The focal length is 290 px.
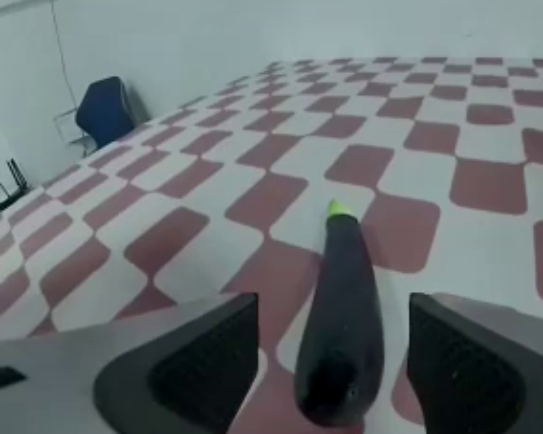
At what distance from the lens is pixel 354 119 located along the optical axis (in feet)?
1.334

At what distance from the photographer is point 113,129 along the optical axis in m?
1.626

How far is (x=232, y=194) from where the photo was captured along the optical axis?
33.5 centimetres

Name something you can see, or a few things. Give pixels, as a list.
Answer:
- eggplant (343, 318)

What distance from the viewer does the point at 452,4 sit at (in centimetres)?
48.5

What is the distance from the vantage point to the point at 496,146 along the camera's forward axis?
0.865 ft

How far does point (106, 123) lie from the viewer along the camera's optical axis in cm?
162.1

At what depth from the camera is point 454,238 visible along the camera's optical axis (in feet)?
0.663

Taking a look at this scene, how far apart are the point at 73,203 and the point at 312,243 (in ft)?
1.262

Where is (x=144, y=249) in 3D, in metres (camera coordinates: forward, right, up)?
(0.297, -0.129, -0.035)

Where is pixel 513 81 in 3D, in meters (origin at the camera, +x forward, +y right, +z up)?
(0.380, 0.451, 0.241)

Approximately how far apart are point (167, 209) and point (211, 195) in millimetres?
55

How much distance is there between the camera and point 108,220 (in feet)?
1.175

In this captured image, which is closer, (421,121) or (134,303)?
(134,303)

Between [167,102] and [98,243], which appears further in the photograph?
[167,102]

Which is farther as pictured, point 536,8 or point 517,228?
point 536,8

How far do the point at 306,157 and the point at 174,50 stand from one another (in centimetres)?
117.8

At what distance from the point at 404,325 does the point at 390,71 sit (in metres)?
0.589
